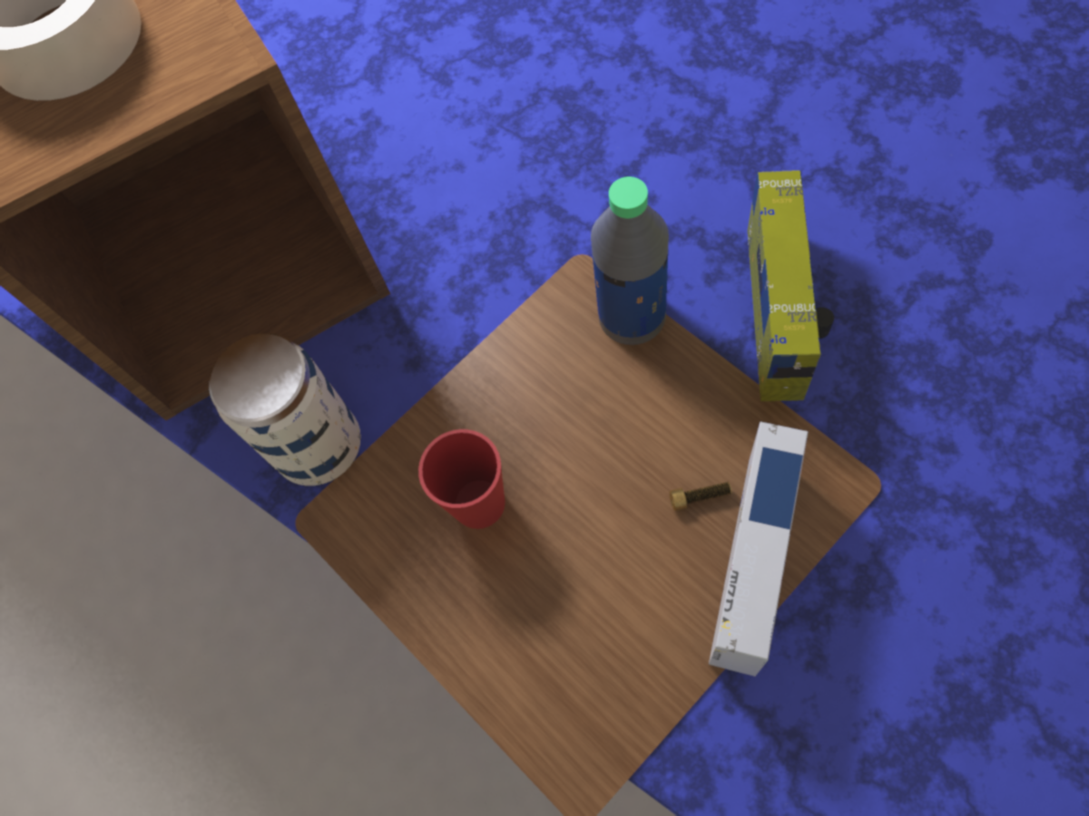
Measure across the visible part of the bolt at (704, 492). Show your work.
Actual size ≈ 5.3 cm
Opposite edges: (670, 501), (729, 486)
Size in the image = √((729 − 670)² + (501 − 486)²) = 61 px
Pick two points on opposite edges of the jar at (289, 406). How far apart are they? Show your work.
Actual size ≈ 8.2 cm
Opposite edges: (251, 445), (322, 373)
Size in the image = √((322 − 251)² + (445 − 373)²) = 101 px
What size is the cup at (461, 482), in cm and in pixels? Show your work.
Actual size ≈ 8.3 cm
Opposite edges: (455, 429), (466, 525)
Size in the image = √((466 − 455)² + (525 − 429)²) = 97 px
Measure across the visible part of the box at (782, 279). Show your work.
Actual size ≈ 20.6 cm
Opposite edges: (774, 172), (792, 399)
Size in the image = √((792 − 774)² + (399 − 172)²) = 228 px
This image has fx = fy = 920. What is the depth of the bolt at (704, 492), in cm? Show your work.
Distance = focal length × actual size / size in the image = 920 × 5.3 / 61 = 79.9 cm
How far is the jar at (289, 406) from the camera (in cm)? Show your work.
Distance = focal length × actual size / size in the image = 920 × 8.2 / 101 = 74.7 cm
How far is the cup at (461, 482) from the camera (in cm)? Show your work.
Distance = focal length × actual size / size in the image = 920 × 8.3 / 97 = 78.7 cm
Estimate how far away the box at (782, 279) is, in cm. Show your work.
Distance = focal length × actual size / size in the image = 920 × 20.6 / 228 = 83.1 cm
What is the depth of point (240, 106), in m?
1.017
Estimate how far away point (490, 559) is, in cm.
80.7
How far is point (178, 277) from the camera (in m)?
0.954
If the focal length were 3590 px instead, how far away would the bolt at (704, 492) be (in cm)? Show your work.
Distance = focal length × actual size / size in the image = 3590 × 5.3 / 61 = 311.9 cm
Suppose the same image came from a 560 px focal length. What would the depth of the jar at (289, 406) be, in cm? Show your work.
Distance = focal length × actual size / size in the image = 560 × 8.2 / 101 = 45.5 cm
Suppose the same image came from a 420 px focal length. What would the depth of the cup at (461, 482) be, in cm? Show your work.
Distance = focal length × actual size / size in the image = 420 × 8.3 / 97 = 35.9 cm
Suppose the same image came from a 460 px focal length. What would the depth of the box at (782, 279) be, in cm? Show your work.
Distance = focal length × actual size / size in the image = 460 × 20.6 / 228 = 41.6 cm
